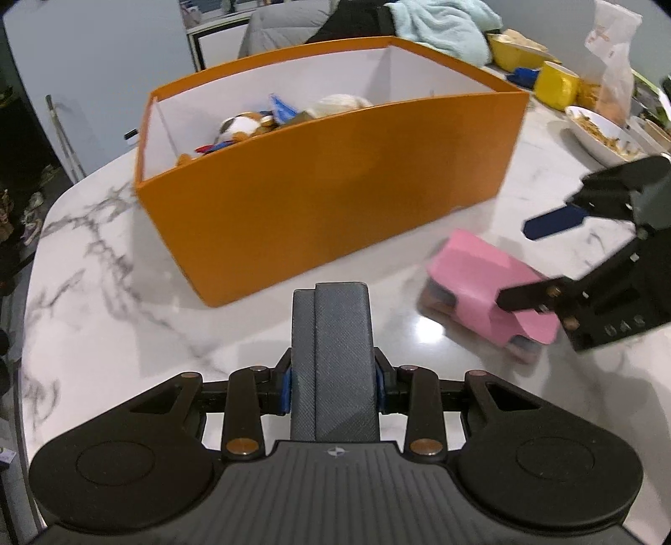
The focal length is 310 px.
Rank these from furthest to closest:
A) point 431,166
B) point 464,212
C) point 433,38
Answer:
point 433,38 → point 464,212 → point 431,166

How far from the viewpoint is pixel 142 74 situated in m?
1.138

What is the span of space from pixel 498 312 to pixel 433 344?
48 mm

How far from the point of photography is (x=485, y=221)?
0.262 meters

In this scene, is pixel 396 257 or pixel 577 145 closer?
pixel 396 257

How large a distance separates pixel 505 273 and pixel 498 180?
0.112 metres

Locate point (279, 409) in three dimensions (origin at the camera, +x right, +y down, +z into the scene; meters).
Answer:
(-0.019, 0.043, 0.099)

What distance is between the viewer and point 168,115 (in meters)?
0.268

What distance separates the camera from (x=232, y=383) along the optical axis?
8.9 cm

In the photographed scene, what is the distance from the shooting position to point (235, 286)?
0.706ft

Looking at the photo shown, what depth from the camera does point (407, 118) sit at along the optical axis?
16.6cm

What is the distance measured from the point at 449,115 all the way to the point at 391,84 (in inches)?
9.35

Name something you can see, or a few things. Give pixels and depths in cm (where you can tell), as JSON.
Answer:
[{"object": "grey textured wallet", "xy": [331, 336], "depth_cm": 11.0}, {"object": "orange box", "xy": [336, 185], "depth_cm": 18.5}, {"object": "paper bag", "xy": [612, 50]}, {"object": "pouch", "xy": [478, 285], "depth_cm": 19.5}]

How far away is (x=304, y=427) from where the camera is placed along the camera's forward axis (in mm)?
94

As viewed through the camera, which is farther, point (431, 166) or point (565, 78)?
point (565, 78)

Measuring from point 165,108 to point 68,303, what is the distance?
0.750 ft

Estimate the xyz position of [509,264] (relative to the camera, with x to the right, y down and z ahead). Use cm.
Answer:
(13.0, -1.3, 20.8)

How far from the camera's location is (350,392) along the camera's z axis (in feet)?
0.321
